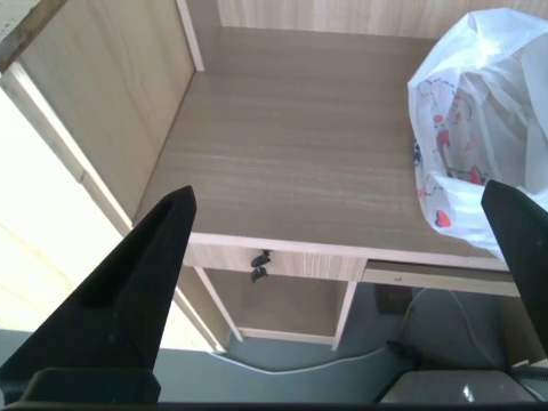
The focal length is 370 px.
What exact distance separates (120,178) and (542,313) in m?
0.450

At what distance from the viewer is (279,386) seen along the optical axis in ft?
3.359

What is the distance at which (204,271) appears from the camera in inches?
26.74

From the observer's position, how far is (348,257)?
1.699ft

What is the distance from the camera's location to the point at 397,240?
46.3 cm

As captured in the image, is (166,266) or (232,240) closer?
(166,266)

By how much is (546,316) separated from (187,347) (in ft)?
3.336

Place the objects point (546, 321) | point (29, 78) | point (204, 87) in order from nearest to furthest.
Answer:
point (546, 321), point (29, 78), point (204, 87)

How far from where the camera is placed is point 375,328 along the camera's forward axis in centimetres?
108.0

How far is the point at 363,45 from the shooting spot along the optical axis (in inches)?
27.43

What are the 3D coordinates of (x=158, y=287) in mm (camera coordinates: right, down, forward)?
(-30, 22, 102)

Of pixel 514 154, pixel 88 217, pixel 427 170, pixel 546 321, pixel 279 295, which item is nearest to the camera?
pixel 546 321

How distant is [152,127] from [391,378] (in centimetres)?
89.4

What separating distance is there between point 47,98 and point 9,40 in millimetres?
51

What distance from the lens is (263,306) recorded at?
1028mm

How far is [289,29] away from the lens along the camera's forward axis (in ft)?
2.374

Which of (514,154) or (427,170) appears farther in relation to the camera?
(514,154)

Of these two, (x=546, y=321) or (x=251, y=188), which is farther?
(x=251, y=188)

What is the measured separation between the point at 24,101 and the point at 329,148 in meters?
0.367

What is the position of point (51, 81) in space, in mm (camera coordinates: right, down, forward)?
(-190, -106, 339)

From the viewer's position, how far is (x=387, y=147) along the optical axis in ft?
1.810

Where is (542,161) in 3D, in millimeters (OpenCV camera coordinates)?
(350, -57, 468)

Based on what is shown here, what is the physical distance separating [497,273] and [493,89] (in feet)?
0.948
